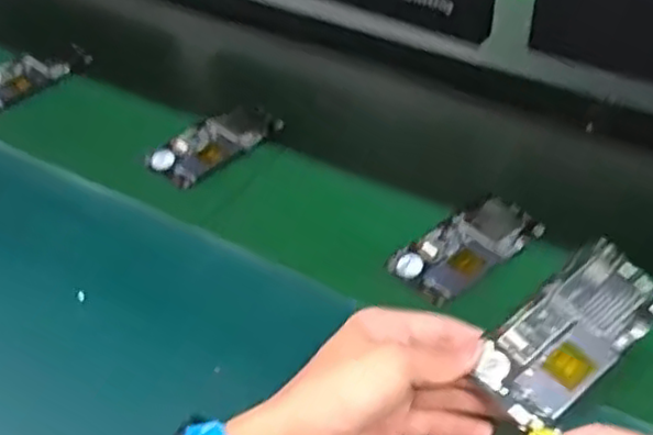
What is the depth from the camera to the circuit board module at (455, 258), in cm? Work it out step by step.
Edge pixels: (408, 285), (518, 207)
Physical size across the view ≈ 10.9 cm
Apparent size = √((518 - 408)² + (285 - 207)²) = 135 px
Focal length ≈ 740 px
Distance from the camera = focal length · physical size / apparent size = 740 · 10.9 / 135 = 59.7 cm
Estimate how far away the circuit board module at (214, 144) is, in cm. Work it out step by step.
Edge pixels: (162, 176), (266, 113)
Physical size across the view ≈ 11.2 cm
Apparent size = √((266 - 162)² + (176 - 113)²) = 122 px
Distance from the camera = focal length · physical size / apparent size = 740 · 11.2 / 122 = 67.9 cm
